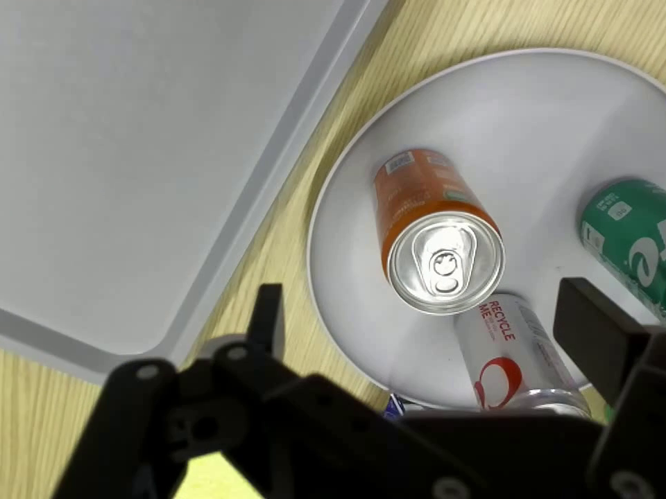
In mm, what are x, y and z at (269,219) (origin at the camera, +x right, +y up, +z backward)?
(-42, 20, -337)

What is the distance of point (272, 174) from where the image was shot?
1.004 feet

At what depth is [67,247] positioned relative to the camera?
13.41 inches

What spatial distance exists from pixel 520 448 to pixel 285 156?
0.789ft

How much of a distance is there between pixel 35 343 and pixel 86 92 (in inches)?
7.37

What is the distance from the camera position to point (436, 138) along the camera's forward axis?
1.019 ft

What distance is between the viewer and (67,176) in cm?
31.8

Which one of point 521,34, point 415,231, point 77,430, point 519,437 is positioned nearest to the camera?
point 519,437

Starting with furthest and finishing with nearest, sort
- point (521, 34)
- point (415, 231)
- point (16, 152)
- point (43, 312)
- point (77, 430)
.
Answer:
point (77, 430) → point (43, 312) → point (16, 152) → point (521, 34) → point (415, 231)

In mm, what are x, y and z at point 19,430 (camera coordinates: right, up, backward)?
(-261, -151, -419)

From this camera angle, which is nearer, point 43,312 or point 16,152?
point 16,152

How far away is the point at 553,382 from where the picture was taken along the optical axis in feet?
0.928

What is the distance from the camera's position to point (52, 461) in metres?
0.436

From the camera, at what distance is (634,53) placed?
29.5cm

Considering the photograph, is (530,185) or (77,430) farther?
(77,430)

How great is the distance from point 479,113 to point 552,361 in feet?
0.502

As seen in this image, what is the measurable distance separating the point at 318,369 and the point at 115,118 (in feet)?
0.749

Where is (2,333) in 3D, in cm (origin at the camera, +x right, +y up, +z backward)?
(-23.4, -6.0, -35.6)

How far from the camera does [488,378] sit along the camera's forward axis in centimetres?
30.3

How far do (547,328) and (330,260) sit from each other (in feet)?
0.564

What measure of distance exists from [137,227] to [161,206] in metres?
0.024

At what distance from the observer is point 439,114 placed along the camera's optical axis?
0.991 ft
